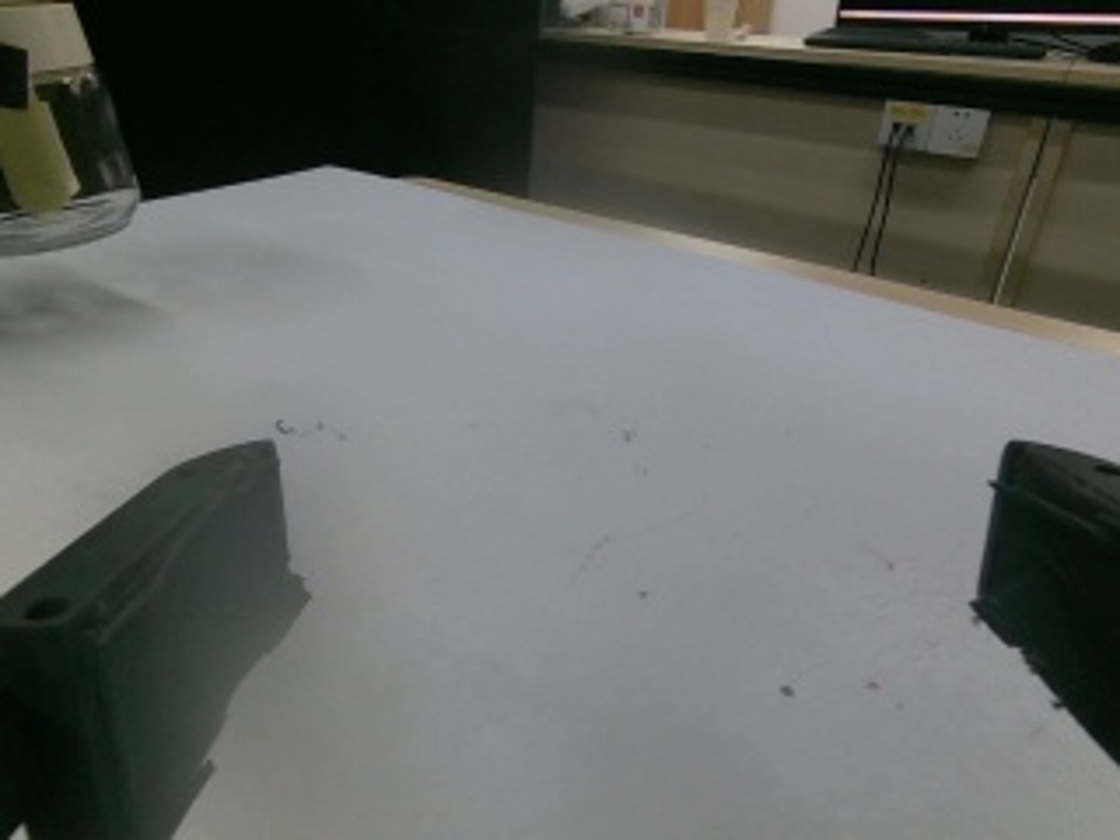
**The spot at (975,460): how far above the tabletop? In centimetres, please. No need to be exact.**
Its height is 0 cm.

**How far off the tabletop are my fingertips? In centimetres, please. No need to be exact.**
The drop is 9 cm.

